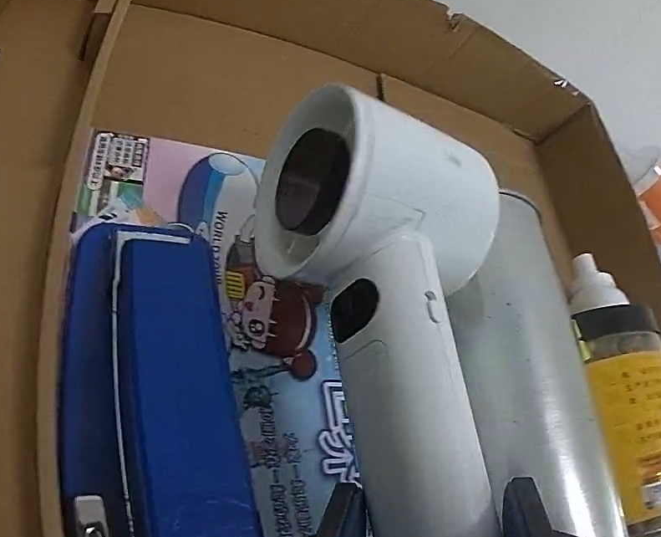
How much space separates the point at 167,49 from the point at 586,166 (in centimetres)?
34.2

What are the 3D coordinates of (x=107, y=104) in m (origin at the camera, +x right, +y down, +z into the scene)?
(-0.119, -0.089, 0.244)

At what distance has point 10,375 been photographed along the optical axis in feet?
0.411

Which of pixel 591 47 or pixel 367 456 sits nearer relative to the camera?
pixel 367 456

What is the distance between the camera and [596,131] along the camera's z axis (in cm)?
40.4

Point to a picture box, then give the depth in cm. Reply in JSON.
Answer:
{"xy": [277, 366], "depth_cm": 18.2}

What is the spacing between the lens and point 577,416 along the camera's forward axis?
0.175m

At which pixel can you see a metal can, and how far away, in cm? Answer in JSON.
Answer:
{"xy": [544, 383], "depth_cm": 18.0}

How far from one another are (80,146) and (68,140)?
0.121ft

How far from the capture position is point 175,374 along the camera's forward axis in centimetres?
11.8

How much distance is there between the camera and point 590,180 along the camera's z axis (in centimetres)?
39.7

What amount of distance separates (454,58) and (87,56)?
10.68 inches

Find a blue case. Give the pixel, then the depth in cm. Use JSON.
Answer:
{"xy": [160, 416], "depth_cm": 10.9}

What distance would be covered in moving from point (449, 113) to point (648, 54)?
1.008ft

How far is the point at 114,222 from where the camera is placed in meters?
0.178

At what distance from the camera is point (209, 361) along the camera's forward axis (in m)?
0.125

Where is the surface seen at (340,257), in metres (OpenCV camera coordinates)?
(0.003, -0.003, 0.137)

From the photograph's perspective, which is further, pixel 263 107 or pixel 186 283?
pixel 263 107

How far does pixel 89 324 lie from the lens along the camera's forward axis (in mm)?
140

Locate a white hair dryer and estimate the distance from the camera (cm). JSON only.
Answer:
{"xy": [402, 383], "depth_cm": 12.1}

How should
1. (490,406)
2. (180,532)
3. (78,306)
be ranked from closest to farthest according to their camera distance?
1. (180,532)
2. (78,306)
3. (490,406)

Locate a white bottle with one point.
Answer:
(593,282)
